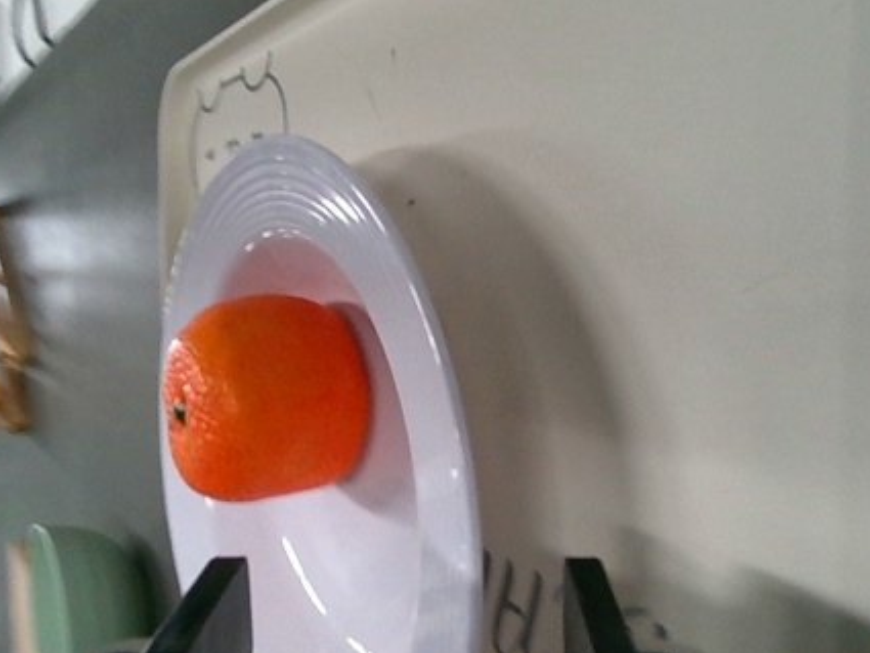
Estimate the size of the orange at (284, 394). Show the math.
Actual size ~ 6.4 cm
Opposite edges: (167, 408), (370, 384)
Size in pixels = sqrt((370 - 167)**2 + (408 - 384)**2) = 204 px
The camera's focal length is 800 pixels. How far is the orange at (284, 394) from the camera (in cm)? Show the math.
Distance = focal length * actual size / size in pixels = 800 * 6.4 / 204 = 25.1 cm
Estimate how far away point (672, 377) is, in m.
0.173
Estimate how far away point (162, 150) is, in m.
0.419
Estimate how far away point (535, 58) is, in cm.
20.2
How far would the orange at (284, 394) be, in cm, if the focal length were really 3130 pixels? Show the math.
Distance = focal length * actual size / size in pixels = 3130 * 6.4 / 204 = 98.2 cm
